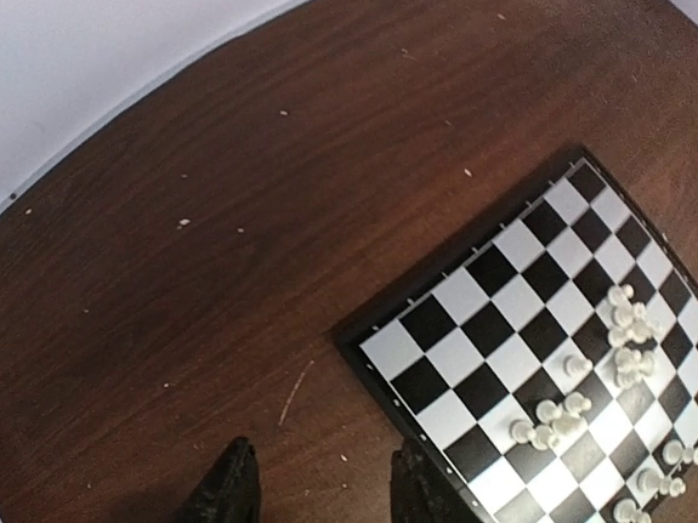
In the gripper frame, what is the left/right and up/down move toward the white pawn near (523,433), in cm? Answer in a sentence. Aligning the claw with the white pawn near (523,433) in the gripper's frame takes 14.0 centimeters to the right and 13.3 centimeters down.
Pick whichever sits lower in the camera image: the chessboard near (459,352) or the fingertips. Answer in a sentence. The fingertips are lower in the camera image.
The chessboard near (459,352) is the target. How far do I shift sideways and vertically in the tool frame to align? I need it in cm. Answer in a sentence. To line the gripper up with the chessboard near (459,352) in its own frame, it should move 9.6 centimeters to the right and 9.4 centimeters down.
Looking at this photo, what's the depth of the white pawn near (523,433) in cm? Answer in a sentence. Relative to the camera, the white pawn near (523,433) sits at a depth of 24.3 centimeters.
